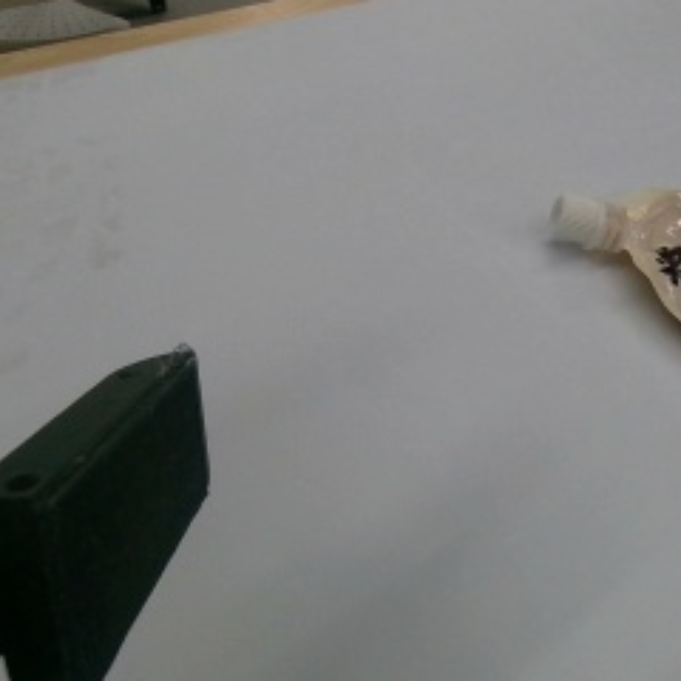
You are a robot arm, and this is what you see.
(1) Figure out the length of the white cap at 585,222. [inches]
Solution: Around 1.0 inches, longest side.
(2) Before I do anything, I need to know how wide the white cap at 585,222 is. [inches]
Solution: About 0.7 inches.
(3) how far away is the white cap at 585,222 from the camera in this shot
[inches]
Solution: Maybe 9.3 inches.
